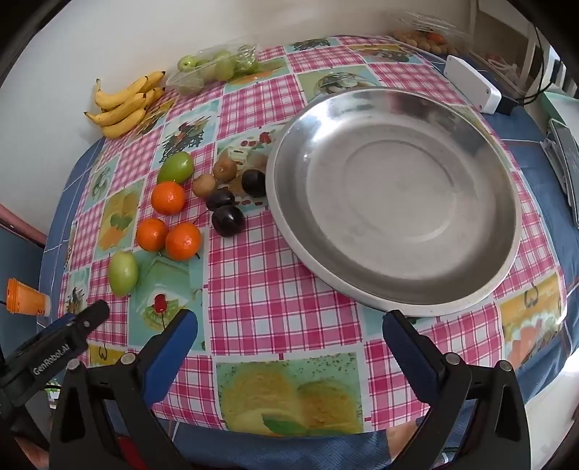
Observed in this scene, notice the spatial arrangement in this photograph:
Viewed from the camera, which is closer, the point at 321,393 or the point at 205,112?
the point at 321,393

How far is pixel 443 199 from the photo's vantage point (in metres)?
0.165

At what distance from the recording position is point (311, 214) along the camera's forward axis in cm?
18.7

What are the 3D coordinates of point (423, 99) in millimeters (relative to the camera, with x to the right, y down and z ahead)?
(150, -165, 171)

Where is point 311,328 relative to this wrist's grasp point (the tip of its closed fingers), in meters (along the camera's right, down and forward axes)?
(0.016, 0.024, 0.029)

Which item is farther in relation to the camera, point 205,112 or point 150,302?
point 205,112

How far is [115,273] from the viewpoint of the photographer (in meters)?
0.188

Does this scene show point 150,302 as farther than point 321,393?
Yes

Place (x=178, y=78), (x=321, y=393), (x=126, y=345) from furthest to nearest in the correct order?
(x=178, y=78) → (x=126, y=345) → (x=321, y=393)

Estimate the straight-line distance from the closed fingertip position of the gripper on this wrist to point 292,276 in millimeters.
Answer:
48

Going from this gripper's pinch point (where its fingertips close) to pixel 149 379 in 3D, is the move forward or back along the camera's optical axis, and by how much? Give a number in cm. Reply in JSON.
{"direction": "back", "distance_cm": 7.9}

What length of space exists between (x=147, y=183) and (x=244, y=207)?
0.603 ft

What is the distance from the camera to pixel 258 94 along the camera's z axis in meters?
0.276

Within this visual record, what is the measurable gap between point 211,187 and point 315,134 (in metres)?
0.120

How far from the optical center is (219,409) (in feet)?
0.479

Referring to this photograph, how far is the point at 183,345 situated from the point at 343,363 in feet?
0.372

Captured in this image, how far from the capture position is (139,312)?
20.0 centimetres

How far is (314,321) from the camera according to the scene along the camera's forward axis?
16.0 cm

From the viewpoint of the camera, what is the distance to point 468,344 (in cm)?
11.8

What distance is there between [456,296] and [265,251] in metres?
0.154

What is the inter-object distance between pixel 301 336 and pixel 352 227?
0.095 metres

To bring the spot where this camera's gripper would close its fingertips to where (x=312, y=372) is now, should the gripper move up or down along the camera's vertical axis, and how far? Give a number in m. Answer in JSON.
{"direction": "down", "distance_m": 0.055}

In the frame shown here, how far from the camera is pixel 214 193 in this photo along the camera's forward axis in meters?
0.195

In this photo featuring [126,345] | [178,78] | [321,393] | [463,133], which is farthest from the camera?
[178,78]

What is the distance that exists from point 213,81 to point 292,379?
1.550 feet

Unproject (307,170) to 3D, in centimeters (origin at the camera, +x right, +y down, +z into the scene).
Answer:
(1.8, -7.4, 20.2)

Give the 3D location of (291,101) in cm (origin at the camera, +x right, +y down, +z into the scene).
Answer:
(0.4, -20.0, 25.4)
